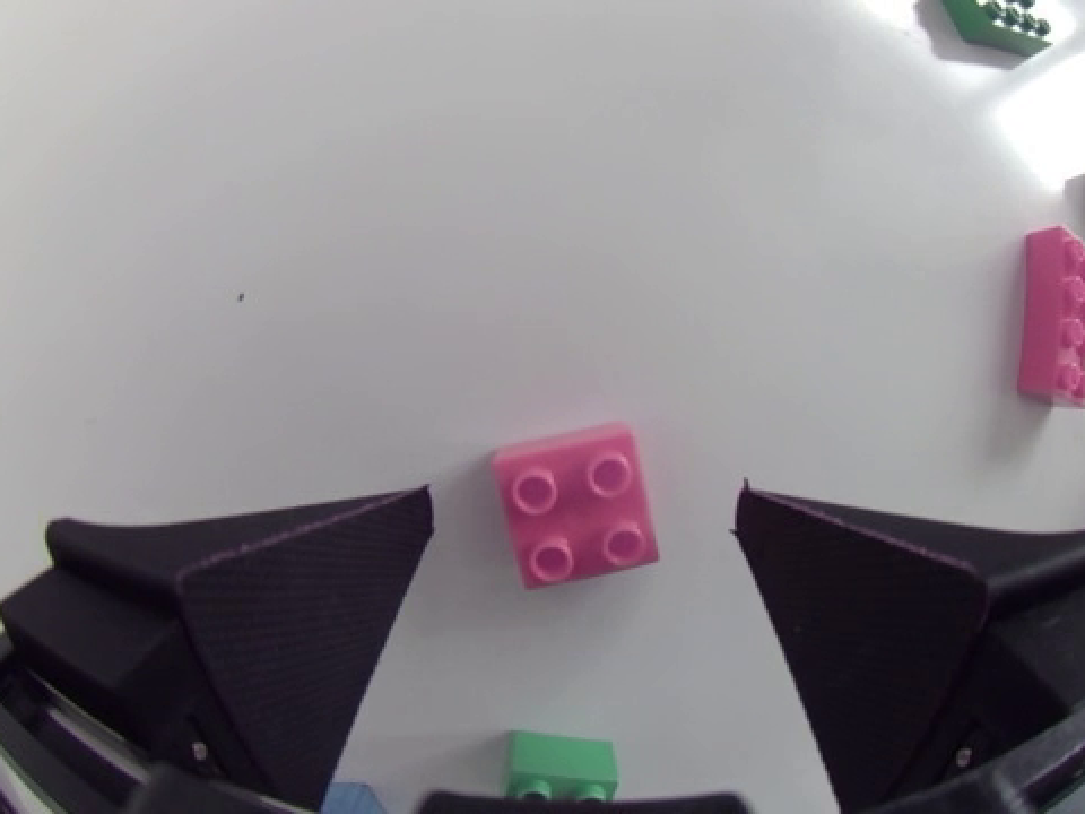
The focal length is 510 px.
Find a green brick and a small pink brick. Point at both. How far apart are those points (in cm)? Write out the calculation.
Green brick: pixel (561, 767), depth ≈ 11.2 cm
Small pink brick: pixel (570, 478), depth ≈ 10.6 cm
Gap across the image ≈ 8.9 cm
Depth gap = 11.2 − 10.6 = 0.6 cm
Total distance = √(gap across the image² + depth gap²) = √(8.9² + 0.6²) = 8.9 cm
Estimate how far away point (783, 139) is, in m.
0.13
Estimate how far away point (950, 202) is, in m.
0.13
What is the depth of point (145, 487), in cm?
11.8
